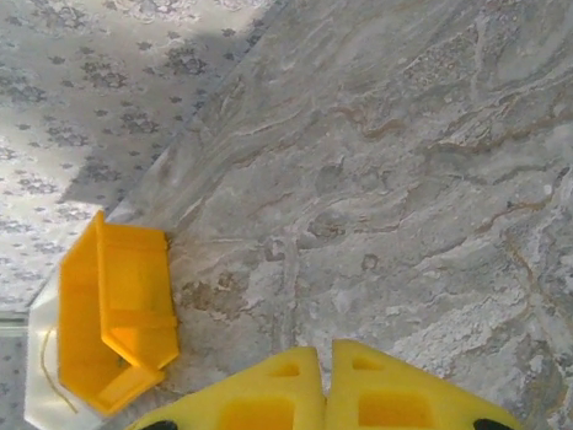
How much is the distance from the surface at x=461, y=383 to the surface at x=351, y=124? -> My estimate is 19.1 cm.
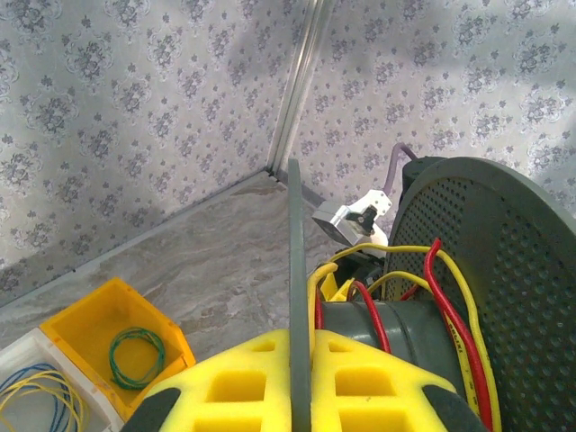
How much is the distance from the surface at x=57, y=382 to the surface at x=338, y=263? -> My estimate is 41.5 cm.
